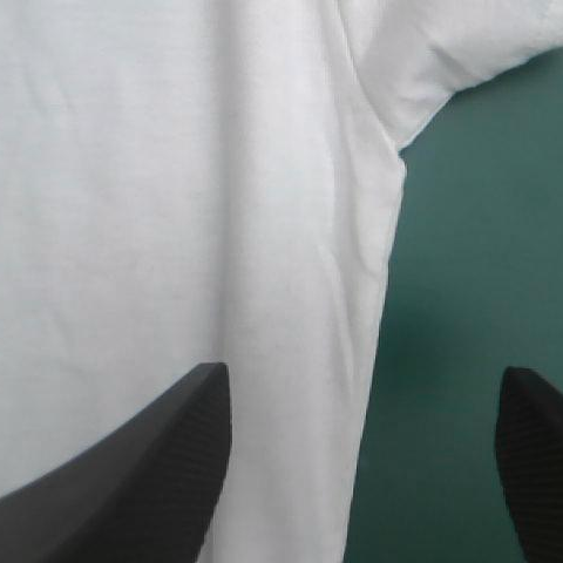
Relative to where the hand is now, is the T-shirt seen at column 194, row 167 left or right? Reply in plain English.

Relative to the gripper, the T-shirt seen at column 194, row 167 is on the left.

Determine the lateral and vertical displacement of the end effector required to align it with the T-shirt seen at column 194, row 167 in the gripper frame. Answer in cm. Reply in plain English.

To line the gripper up with the T-shirt seen at column 194, row 167 in its own frame, it should move 5.3 centimeters to the left and 3.4 centimeters up.

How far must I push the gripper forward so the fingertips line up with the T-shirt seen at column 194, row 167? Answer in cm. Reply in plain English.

For the fingertips to be even with the T-shirt seen at column 194, row 167, the arm must advance 7.8 centimeters.

